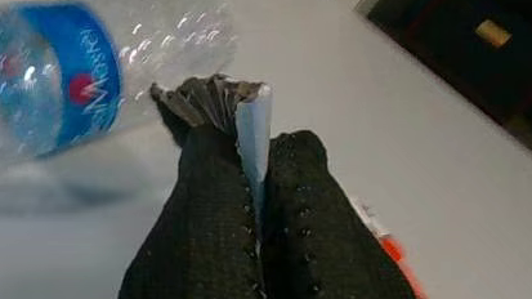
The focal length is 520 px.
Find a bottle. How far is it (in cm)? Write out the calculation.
Location: (9, 83)
Opposite edges: (2, 6), (24, 159)
Apparent size = √((24 - 2)² + (159 - 6)²) = 155 px
Actual size ≈ 5.0 cm
Depth = focal length × actual size / apparent size = 520 × 5.0 / 155 = 16.8 cm
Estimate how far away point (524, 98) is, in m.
0.867
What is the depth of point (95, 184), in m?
0.191
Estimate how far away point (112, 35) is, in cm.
17.7
